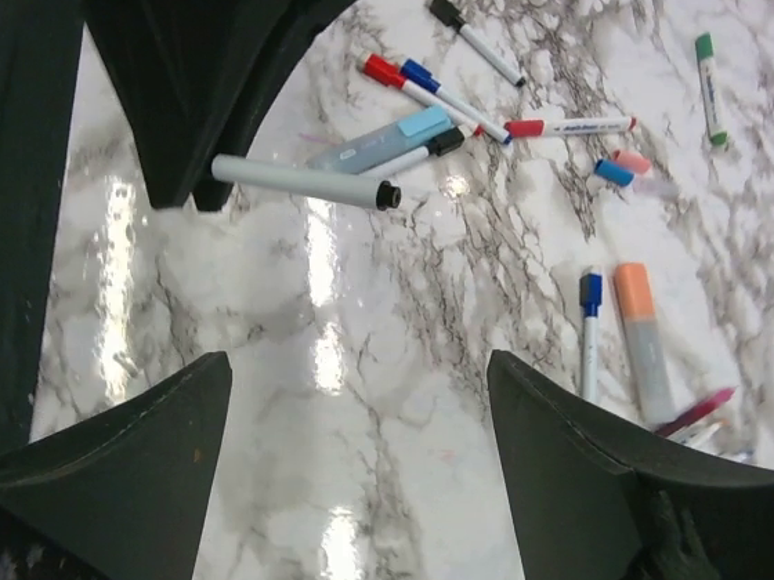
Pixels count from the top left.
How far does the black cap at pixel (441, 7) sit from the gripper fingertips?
I estimate 406 mm.
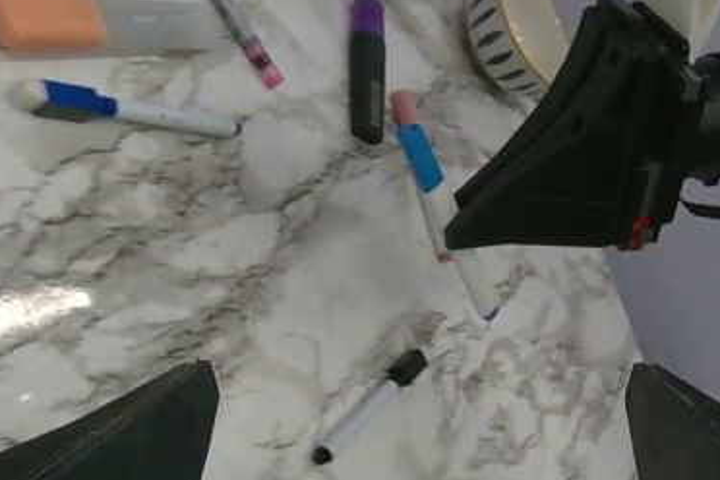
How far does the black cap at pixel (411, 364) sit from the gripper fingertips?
I estimate 299 mm.
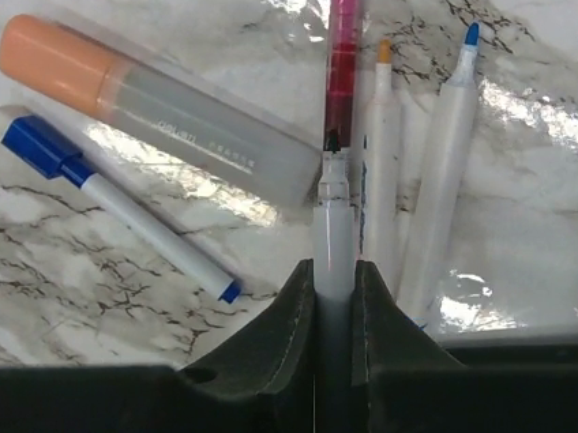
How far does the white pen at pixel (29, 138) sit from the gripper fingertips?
I estimate 132 mm.
